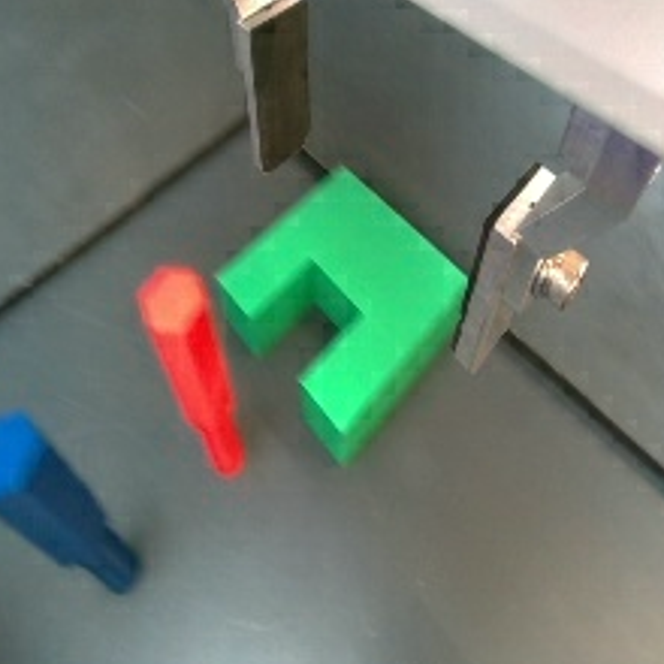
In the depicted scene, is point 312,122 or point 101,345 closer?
point 101,345

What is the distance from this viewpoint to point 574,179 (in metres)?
0.094

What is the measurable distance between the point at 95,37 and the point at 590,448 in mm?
350

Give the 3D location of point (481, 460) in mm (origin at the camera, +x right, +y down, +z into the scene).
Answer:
(78, 50, 246)

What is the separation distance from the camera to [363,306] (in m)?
0.253

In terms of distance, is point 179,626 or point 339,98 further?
point 339,98

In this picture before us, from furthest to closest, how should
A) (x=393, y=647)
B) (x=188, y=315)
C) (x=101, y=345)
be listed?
(x=101, y=345), (x=393, y=647), (x=188, y=315)

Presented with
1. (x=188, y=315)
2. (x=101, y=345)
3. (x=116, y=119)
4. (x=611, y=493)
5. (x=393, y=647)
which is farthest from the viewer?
(x=116, y=119)

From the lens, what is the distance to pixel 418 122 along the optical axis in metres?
0.296

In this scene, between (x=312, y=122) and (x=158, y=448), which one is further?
(x=312, y=122)

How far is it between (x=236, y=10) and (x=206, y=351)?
3.47 inches

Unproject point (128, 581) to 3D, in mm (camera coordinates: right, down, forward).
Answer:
(-93, 85, 215)

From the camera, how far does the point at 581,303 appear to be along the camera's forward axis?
251mm

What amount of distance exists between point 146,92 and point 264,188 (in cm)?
9.3

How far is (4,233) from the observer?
0.285 metres

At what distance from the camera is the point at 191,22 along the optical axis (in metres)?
0.335

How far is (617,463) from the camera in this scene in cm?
24.4

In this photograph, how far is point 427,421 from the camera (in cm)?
25.6

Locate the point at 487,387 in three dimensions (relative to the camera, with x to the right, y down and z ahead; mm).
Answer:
(87, 24, 264)

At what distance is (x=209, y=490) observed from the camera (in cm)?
24.1

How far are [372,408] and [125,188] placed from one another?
207 millimetres

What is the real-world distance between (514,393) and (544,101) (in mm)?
123

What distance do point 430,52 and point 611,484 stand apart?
0.697ft
